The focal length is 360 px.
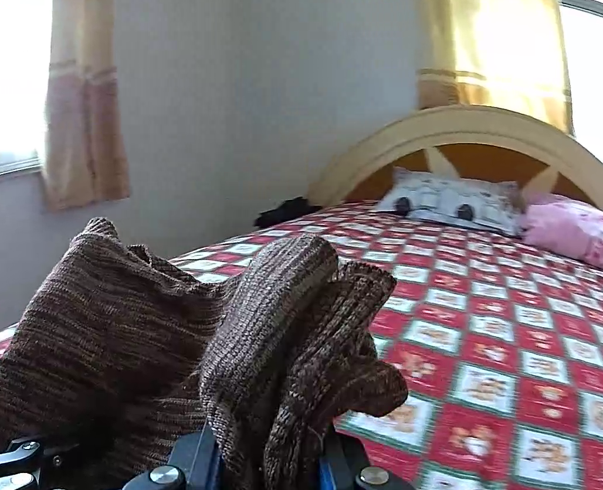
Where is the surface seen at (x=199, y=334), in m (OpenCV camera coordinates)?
(-0.045, 0.039, 0.152)

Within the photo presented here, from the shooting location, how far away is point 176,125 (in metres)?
1.710

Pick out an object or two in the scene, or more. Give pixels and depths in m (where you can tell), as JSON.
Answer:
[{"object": "curved headboard", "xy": [466, 125], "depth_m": 1.511}, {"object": "pink pillow", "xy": [590, 237]}, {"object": "white patterned pillow", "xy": [455, 198], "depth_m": 1.366}]

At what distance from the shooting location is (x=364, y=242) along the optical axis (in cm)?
105.7

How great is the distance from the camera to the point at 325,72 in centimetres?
185.9

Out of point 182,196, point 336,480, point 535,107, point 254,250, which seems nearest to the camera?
point 336,480

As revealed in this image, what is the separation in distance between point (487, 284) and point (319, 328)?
767 millimetres

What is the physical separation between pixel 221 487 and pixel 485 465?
310 mm

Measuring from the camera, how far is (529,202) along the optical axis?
135.8 centimetres

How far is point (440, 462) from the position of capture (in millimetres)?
271

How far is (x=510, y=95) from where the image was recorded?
1.403 metres

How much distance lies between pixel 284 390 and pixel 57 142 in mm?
1408

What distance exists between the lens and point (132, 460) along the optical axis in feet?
0.352

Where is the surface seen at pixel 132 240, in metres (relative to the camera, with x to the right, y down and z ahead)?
(-0.780, -0.045, 1.543)

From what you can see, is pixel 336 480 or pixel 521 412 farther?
pixel 521 412

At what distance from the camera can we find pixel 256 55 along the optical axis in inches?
80.28

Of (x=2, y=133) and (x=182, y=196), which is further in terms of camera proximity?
(x=182, y=196)

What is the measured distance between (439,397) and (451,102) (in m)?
1.578
